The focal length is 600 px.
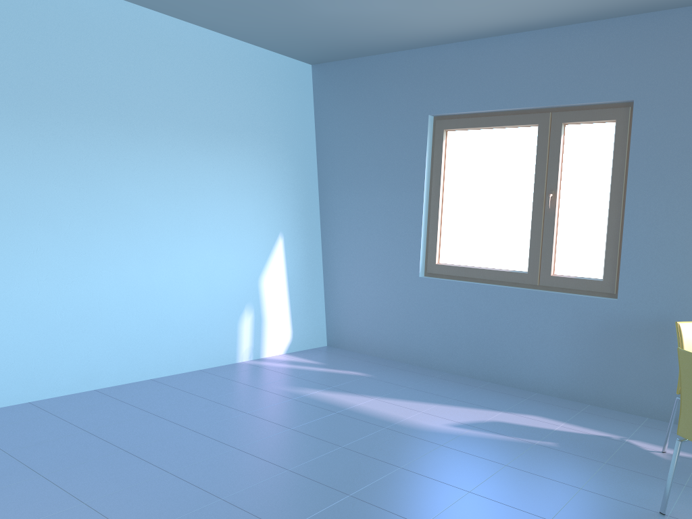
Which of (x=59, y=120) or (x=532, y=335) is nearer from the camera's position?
(x=59, y=120)

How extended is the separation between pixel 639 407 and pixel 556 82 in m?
2.18

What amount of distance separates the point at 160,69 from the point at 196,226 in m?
1.10

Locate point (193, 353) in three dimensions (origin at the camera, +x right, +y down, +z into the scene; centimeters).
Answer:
(-109, 67, 429)

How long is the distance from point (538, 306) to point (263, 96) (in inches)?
106

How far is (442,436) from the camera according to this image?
324cm

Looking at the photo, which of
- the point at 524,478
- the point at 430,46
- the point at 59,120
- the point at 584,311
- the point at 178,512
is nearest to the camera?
the point at 178,512

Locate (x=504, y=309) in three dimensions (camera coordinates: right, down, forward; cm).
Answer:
(114, 36, 431)

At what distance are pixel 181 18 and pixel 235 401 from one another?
269 centimetres

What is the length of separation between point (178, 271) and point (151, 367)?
0.67 m

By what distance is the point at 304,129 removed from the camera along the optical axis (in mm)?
5263

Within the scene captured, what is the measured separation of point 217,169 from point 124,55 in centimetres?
99

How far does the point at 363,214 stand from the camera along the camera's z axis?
16.6 feet

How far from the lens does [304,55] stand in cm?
506

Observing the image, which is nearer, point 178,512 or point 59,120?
point 178,512

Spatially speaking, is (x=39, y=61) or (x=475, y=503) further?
(x=39, y=61)

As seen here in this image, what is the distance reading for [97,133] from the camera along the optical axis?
374 cm

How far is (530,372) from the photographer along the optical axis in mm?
4203

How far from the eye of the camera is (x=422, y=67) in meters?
4.68

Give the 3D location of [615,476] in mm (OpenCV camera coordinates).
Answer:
(1271, 1025, 2828)

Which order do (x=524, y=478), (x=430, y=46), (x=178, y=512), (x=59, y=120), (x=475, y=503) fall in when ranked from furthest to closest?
(x=430, y=46), (x=59, y=120), (x=524, y=478), (x=475, y=503), (x=178, y=512)

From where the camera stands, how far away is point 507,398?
4.02 meters

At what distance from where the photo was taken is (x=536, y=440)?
3.26 metres
